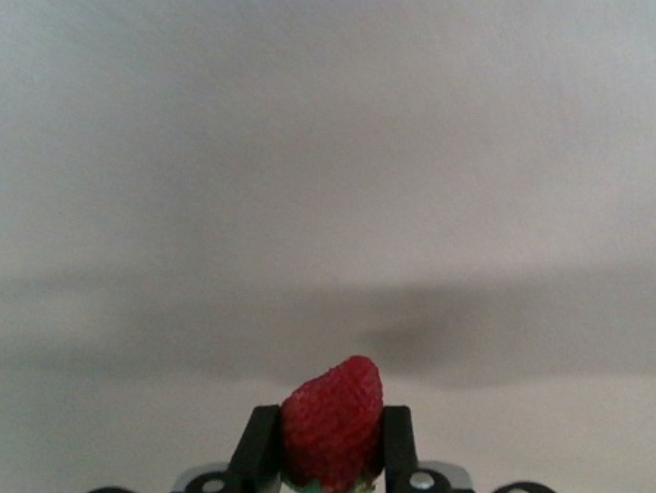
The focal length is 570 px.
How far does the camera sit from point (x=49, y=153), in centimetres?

Approximately 17.2 cm

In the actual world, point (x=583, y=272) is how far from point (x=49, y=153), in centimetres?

Approximately 16.2 cm

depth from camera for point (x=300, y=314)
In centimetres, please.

Approximately 18.8 cm

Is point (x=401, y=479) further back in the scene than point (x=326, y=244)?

No

